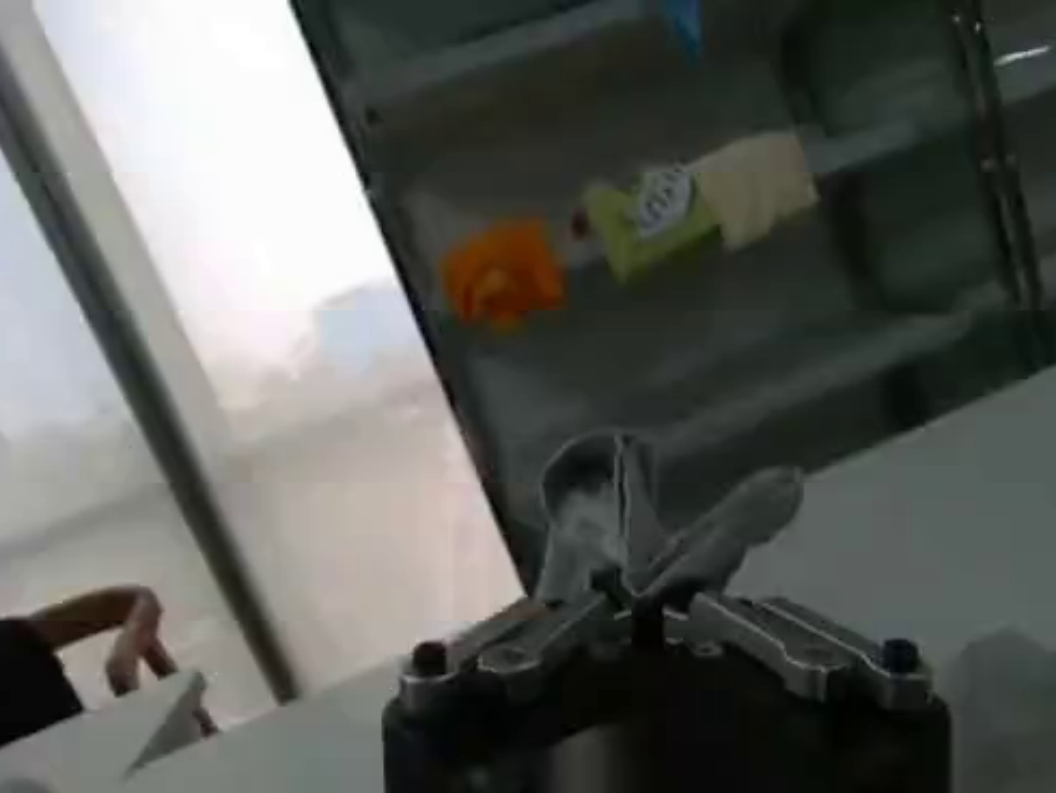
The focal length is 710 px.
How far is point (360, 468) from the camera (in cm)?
172.1
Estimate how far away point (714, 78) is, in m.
1.56
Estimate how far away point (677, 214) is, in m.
1.17
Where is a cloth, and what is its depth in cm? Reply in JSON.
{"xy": [757, 186], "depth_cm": 119.7}
